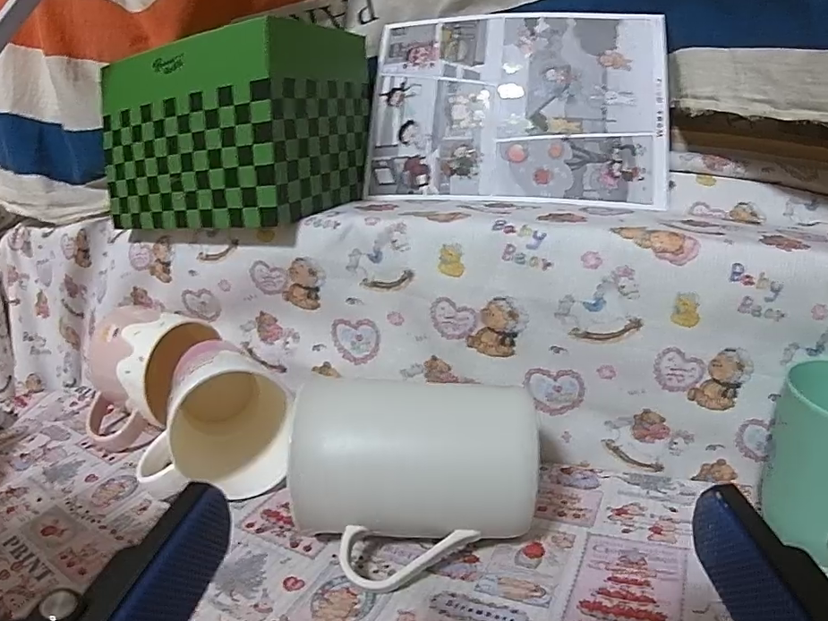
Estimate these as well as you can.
The plain white cup at 414,461 has a width of 0.109 m.
Comparing the green checkered box with the plain white cup at 414,461, the nearer to the camera is the plain white cup.
Straight-line distance, the plain white cup at 414,461 to the green checkered box at 241,122: 0.227 m.
